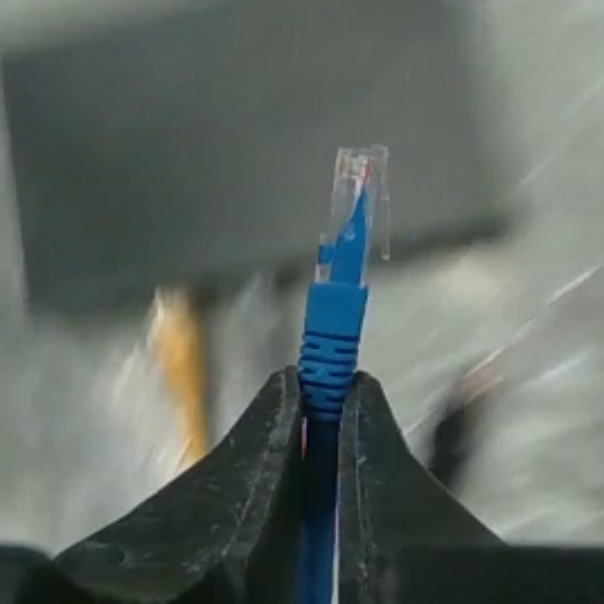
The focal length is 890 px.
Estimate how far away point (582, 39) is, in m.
0.289
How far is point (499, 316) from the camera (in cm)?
28.2
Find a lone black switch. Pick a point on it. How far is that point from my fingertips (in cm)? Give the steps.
Where the fingertips would meet: pixel (323, 395), depth ≈ 14.9 cm
Lone black switch: pixel (249, 122), depth ≈ 27.6 cm
Ahead = object depth - fingertip depth = 27.6 - 14.9 = 12.7 cm
Right of the fingertips ≈ -2.8 cm
Down from the fingertips ≈ -6.9 cm
Distance = √(ahead² + right² + down²) = √(12.7² + (-2.8)² + (-6.9)²) = 14.7 cm
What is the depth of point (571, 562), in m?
0.034
